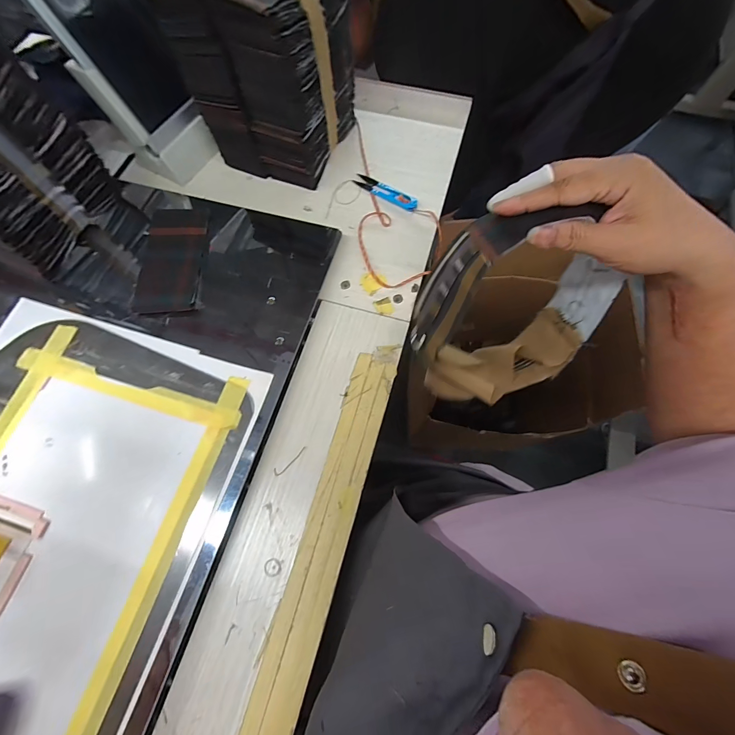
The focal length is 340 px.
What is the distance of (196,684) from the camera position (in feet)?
0.94

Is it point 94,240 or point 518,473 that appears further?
point 518,473

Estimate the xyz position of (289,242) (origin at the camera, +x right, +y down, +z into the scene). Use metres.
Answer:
(-0.144, -0.232, 0.621)

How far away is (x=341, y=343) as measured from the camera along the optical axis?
396 millimetres

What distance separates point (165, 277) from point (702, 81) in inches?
86.54

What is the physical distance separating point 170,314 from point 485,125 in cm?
66.9

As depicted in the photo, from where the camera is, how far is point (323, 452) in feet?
1.16

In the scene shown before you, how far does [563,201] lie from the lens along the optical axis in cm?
24.4

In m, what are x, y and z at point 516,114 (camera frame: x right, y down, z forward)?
(0.283, -0.481, 0.638)

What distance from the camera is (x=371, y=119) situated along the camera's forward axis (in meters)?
0.50

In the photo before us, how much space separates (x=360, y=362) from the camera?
38.9 cm

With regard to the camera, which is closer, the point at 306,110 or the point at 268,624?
the point at 268,624

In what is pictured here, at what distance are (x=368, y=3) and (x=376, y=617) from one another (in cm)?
86.6

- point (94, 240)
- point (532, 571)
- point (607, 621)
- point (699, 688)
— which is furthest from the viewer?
point (94, 240)

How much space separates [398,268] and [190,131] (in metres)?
0.34

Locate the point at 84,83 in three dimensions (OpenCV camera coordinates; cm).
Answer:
(-31.2, -31.3, 37.0)

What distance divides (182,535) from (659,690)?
339 millimetres

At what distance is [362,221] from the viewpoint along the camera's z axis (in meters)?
0.45

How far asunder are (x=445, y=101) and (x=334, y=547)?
624mm

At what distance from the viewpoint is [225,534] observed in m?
0.32

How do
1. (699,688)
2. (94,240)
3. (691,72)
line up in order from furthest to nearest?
(691,72)
(94,240)
(699,688)

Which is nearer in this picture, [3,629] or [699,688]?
[699,688]

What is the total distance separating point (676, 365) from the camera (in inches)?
11.17
